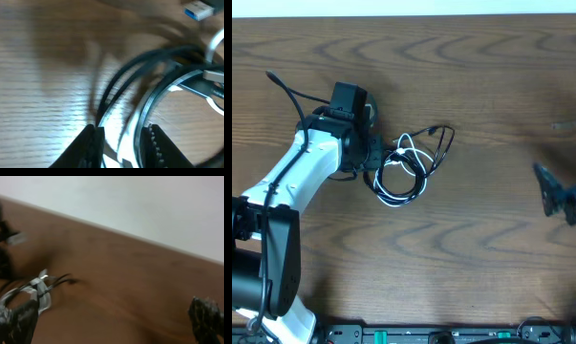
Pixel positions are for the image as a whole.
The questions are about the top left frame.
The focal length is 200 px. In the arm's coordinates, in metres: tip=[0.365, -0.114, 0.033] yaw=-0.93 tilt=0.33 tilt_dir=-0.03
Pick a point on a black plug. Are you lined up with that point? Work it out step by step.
Black plug: pixel (204, 10)
Where the gripper would land: (109, 104)
Gap right in the image ≈ 0.056 m
Gap up in the image ≈ 0.060 m
Image right, in the arm's axes = (cos(yaw), sin(yaw)) = (cos(-0.93), sin(-0.93)) = (0.598, -0.802)
Image up, in the arm's axes = (-sin(yaw), cos(yaw)) = (0.802, 0.598)
Move = gap right × image right + gap up × image up = 0.056 × (0.598, -0.802) + 0.060 × (0.802, 0.598) = (0.082, -0.009) m
Target = tip + move = (0.365, -0.114) + (0.082, -0.009) = (0.447, -0.123) m
Length of the move = √(0.082² + (-0.009)²) = 0.082 m
Lined up (within 0.02 m)? 0.082 ≥ 0.02, so no
